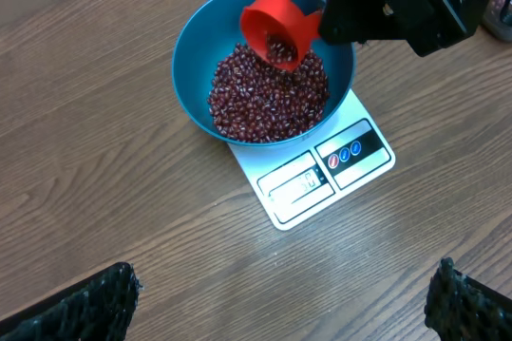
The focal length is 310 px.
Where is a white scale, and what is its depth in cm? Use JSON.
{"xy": [303, 174], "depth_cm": 33.5}
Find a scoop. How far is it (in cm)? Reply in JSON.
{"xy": [272, 17], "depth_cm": 24.3}
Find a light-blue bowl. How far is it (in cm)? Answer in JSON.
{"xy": [211, 34], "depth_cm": 31.7}
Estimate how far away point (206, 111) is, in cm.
31.9
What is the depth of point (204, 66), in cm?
32.6
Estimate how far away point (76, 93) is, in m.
0.400
